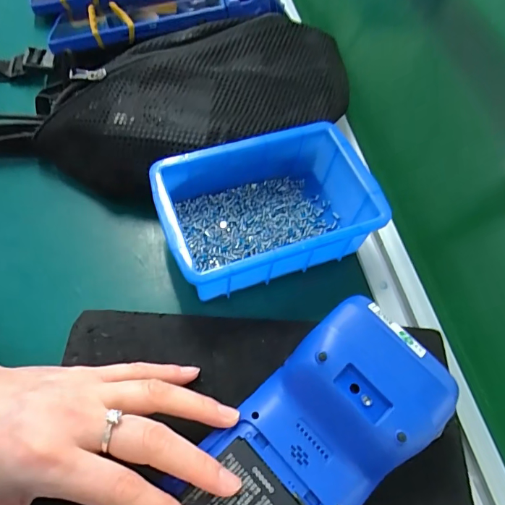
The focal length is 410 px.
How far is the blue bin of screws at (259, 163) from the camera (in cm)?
29.9
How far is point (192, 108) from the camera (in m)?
0.310
